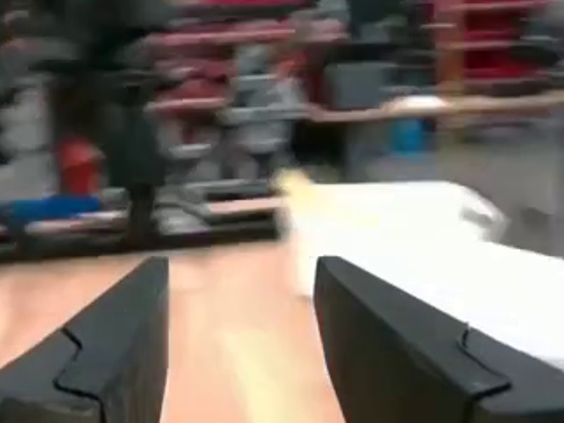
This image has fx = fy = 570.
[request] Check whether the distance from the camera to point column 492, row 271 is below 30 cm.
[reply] No.
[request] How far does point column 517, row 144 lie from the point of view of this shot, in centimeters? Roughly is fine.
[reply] Roughly 443 cm.
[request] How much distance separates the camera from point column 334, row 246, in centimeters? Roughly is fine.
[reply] Roughly 57 cm.
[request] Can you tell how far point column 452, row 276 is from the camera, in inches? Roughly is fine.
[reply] Roughly 20 in.
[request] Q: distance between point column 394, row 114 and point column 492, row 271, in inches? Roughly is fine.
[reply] Roughly 79 in.
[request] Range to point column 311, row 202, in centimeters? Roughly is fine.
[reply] Roughly 64 cm.
